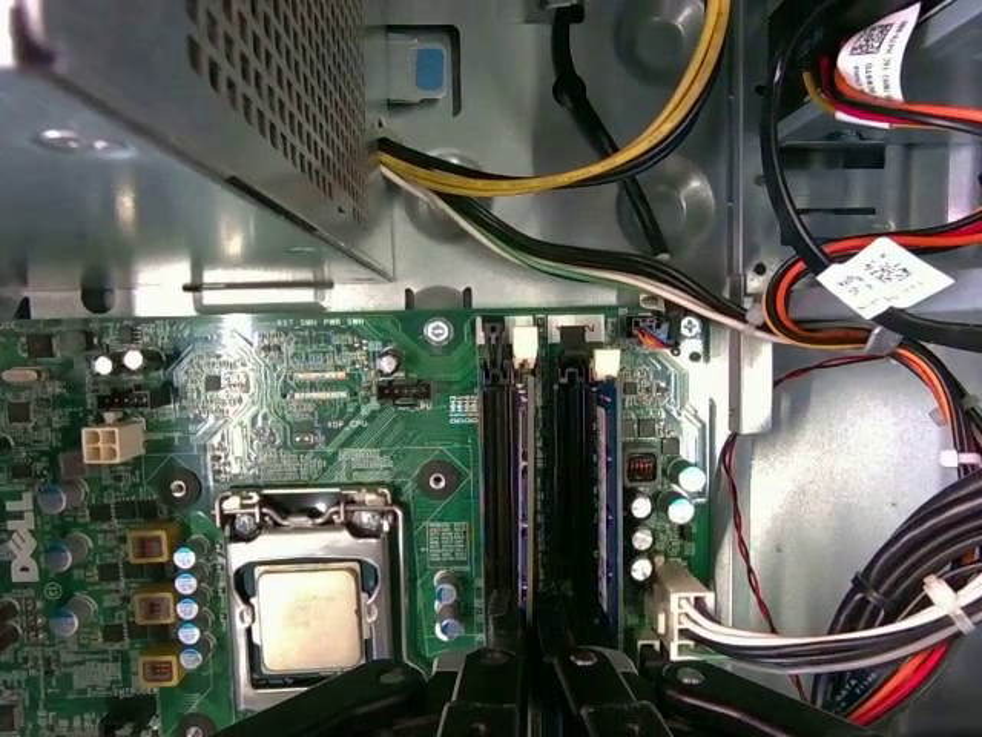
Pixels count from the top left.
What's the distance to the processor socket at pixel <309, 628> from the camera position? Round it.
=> It's roughly 7 in from the lens.
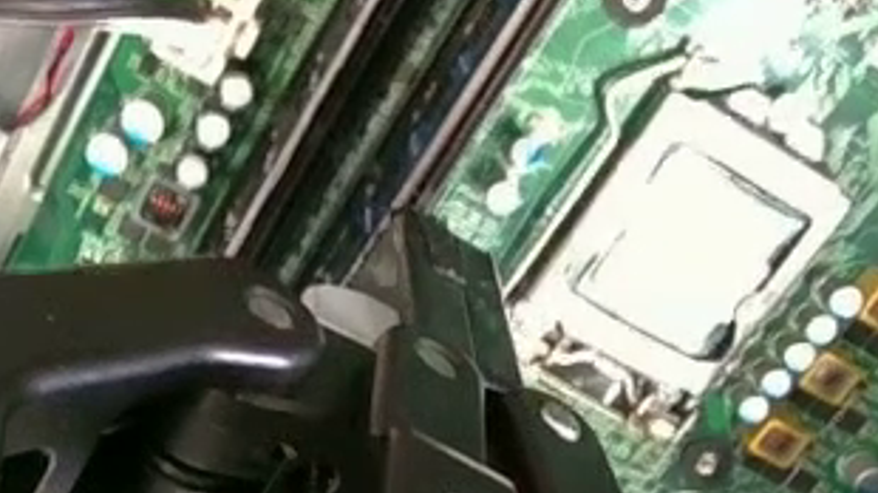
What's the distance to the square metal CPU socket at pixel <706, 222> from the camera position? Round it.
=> It's roughly 9 in from the lens.
